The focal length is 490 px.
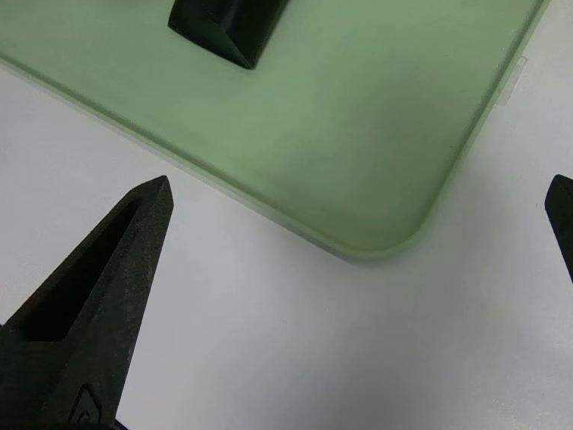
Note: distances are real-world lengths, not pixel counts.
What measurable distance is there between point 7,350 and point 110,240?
0.098ft

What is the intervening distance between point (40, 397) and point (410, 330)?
0.203 metres

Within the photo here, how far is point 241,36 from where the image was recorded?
28.4 cm

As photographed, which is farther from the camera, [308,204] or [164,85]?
[164,85]

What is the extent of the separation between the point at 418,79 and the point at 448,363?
0.152m

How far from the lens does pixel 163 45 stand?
326 mm

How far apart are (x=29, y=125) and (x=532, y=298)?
332 mm

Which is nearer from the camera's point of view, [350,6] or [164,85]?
[350,6]

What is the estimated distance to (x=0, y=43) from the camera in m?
0.368

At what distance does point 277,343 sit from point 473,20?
209mm

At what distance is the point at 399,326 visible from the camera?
0.246 metres

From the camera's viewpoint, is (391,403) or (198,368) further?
(198,368)

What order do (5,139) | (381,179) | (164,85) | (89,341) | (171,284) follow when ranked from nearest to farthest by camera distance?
(89,341), (381,179), (171,284), (164,85), (5,139)

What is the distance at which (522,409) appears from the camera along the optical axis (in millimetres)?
222

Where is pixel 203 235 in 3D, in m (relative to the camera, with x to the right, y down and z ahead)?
(-0.047, 0.012, 0.289)

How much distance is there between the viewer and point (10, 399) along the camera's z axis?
0.221 ft

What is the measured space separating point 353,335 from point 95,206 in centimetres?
18.0

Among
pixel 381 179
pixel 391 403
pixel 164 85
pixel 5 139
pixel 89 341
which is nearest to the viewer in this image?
pixel 89 341

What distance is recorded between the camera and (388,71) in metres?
0.277

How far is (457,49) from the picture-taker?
268mm

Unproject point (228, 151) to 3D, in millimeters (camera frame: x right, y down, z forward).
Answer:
(-34, -38, 295)

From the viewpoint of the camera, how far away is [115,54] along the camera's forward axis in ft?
1.102

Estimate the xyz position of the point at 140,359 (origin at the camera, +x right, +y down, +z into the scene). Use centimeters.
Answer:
(-8.2, 8.2, 28.3)
